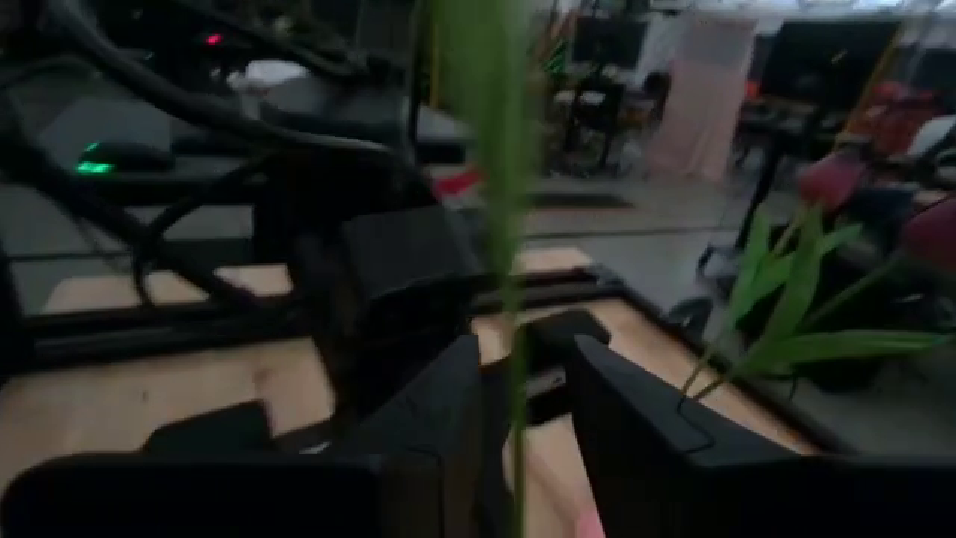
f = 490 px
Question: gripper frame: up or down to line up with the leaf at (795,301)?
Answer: To aim directly at the leaf at (795,301), the end effector must shift, in its own frame, down.

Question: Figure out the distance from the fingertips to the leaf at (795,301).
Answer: Distance from the claw tips to the leaf at (795,301) is estimated at 10.1 inches.

